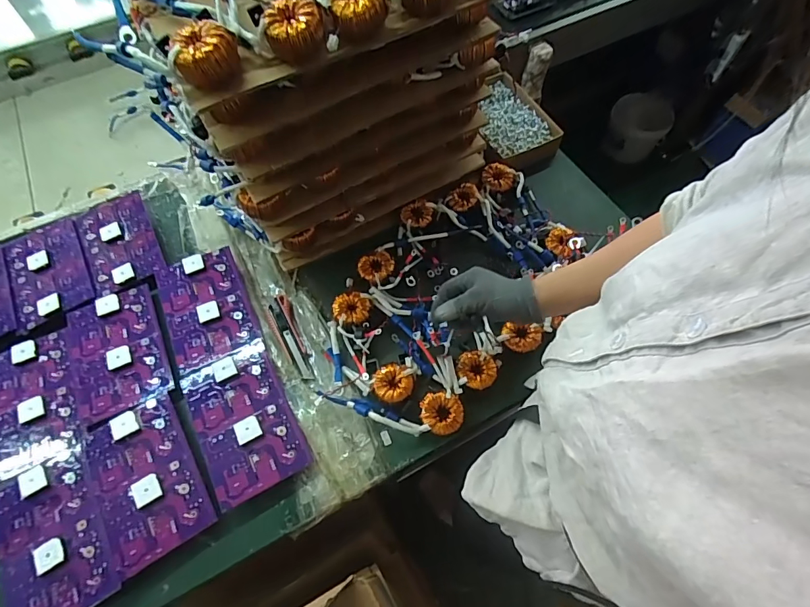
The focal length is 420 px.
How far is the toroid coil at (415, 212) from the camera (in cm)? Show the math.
Edges: (400, 213), (434, 213)
Real size ≈ 6.0 cm
Apparent size = 434 - 400 = 34 px
Depth = focal length · real size / apparent size = 420 · 6.0 / 34 = 74.1 cm
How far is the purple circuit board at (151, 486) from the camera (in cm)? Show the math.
Edges: (117, 415), (172, 551)
Real size ≈ 19.1 cm
Apparent size = √((172 - 117)² + (551 - 415)²) = 147 px
Depth = focal length · real size / apparent size = 420 · 19.1 / 147 = 54.6 cm
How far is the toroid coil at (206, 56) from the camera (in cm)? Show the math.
Edges: (206, 20), (206, 92)
Real size ≈ 7.2 cm
Apparent size = 92 - 20 = 72 px
Depth = focal length · real size / apparent size = 420 · 7.2 / 72 = 42.0 cm
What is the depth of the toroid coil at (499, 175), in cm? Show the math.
Edges: (481, 177), (517, 177)
Real size ≈ 6.6 cm
Apparent size = 517 - 481 = 36 px
Depth = focal length · real size / apparent size = 420 · 6.6 / 36 = 77.0 cm
